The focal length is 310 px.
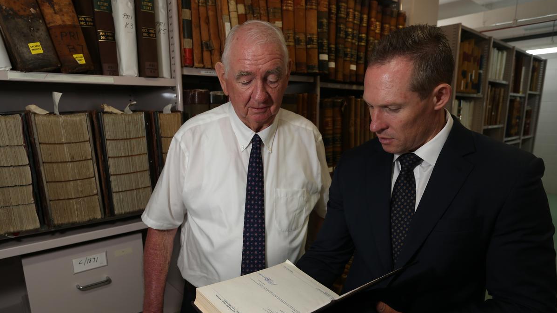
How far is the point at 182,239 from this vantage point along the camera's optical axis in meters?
1.21

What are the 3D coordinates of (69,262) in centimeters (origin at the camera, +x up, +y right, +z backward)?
(-40, -80, -116)

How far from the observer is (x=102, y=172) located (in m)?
1.20

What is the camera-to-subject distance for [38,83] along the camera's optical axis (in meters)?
1.43

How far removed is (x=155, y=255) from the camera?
1.15 meters

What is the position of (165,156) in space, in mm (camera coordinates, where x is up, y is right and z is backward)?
(-1, -502, -1353)

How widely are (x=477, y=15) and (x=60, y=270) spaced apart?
6.73 meters

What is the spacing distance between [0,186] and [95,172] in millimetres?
279

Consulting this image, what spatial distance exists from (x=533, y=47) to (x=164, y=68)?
6.27 meters

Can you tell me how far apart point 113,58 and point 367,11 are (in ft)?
5.52

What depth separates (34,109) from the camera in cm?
109

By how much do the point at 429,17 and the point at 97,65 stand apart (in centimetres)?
258

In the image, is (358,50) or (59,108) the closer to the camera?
(59,108)

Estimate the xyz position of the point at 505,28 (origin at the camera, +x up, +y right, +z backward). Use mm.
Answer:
(2087, 3683, -5041)

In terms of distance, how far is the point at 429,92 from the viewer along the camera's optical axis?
0.84m

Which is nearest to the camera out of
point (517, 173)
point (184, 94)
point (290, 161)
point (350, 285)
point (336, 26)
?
point (517, 173)

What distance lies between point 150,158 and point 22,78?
1.67ft

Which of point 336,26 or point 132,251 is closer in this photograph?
point 132,251

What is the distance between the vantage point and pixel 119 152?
1.22 meters

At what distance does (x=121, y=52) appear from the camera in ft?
4.05

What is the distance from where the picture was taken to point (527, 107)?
5045mm

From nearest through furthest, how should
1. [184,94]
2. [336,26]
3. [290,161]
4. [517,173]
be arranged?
[517,173], [290,161], [184,94], [336,26]

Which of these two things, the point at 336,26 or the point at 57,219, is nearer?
the point at 57,219
